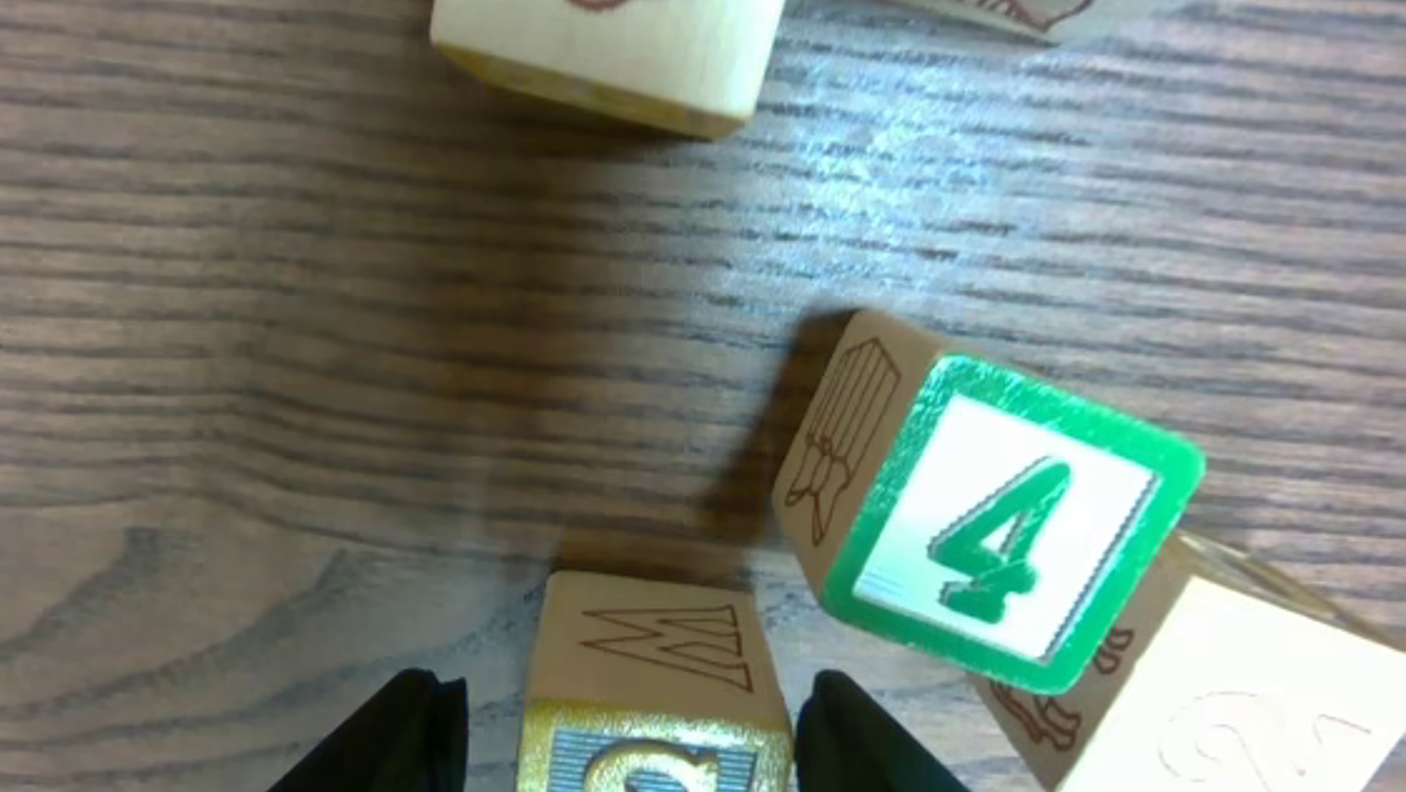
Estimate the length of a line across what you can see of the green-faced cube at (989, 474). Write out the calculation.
Physical span ≈ 2.9 cm
Opposite edges: (920, 644), (1030, 378)
Apparent span = √((1030 - 920)² + (644 - 378)²) = 288 px
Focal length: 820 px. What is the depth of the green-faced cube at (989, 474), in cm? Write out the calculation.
Depth = focal length · physical span / apparent span = 820 · 2.9 / 288 = 8.3 cm
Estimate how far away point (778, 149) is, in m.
0.10
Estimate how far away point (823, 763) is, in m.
0.08
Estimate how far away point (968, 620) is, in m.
0.08
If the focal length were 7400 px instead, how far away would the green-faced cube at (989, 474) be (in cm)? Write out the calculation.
Depth = focal length · physical span / apparent span = 7400 · 2.9 / 288 = 74.5 cm
